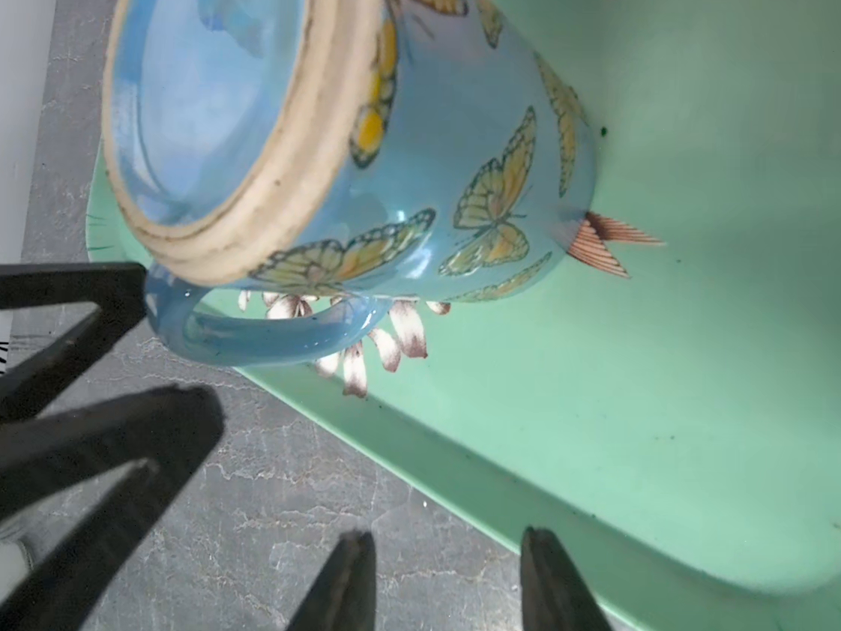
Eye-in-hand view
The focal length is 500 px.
* **the mug near 350,144 z distance from camera:** 80 millimetres.
* **wrist-cam end effector alignment to the mug near 350,144:** Left: 16 millimetres; up: 69 millimetres.
* **gripper advance to level with the green tray near 734,415:** 47 millimetres.
